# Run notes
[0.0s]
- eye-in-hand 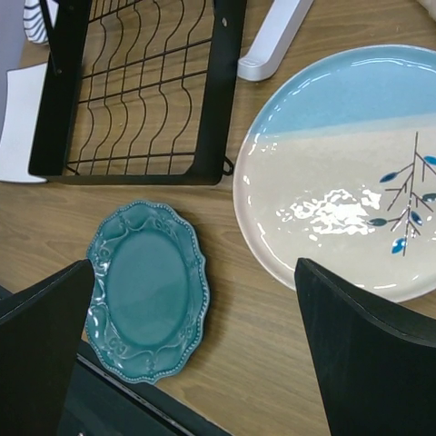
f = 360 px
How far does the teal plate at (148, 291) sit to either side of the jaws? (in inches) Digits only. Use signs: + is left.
2.4

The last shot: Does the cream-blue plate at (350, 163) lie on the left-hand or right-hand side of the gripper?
right

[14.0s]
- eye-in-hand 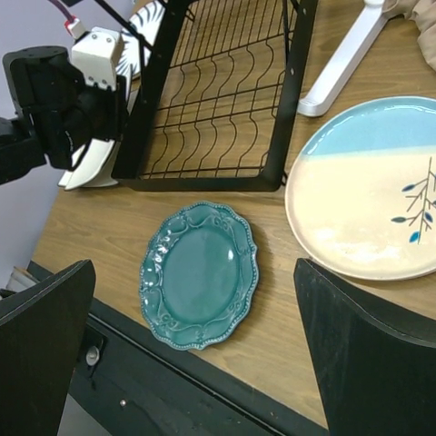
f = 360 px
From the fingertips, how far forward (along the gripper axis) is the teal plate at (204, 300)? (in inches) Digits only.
5.8

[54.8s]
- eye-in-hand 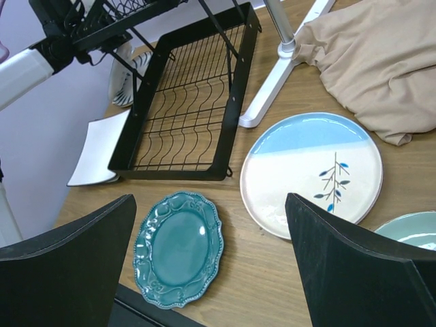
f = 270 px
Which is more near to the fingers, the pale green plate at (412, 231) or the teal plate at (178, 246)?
pale green plate

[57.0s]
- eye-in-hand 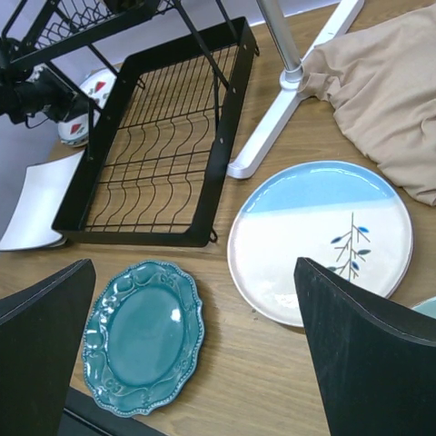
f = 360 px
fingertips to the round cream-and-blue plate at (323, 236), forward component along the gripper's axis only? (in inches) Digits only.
6.7

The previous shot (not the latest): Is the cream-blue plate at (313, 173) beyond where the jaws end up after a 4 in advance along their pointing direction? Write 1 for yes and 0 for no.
1

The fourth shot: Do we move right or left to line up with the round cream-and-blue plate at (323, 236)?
right

